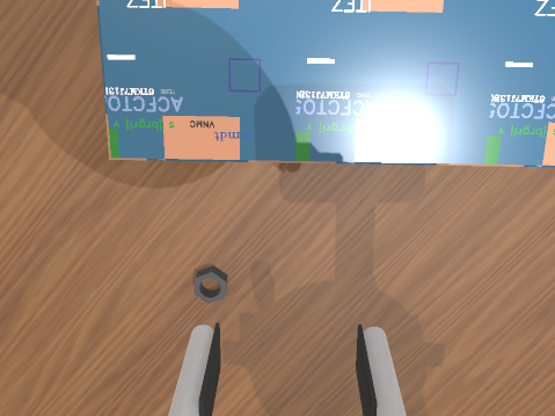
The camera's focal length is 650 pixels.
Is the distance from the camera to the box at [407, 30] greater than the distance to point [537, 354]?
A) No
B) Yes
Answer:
A)
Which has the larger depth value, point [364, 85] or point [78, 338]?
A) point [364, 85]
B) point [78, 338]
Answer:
B)
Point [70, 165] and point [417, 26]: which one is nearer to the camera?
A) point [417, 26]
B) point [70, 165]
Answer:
A)
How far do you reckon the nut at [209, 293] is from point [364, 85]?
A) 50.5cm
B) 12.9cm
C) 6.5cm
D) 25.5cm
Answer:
B)
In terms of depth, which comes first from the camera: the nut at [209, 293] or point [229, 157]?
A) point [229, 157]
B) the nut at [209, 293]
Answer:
A)
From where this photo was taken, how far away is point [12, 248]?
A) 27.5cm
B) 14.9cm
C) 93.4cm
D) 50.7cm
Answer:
A)
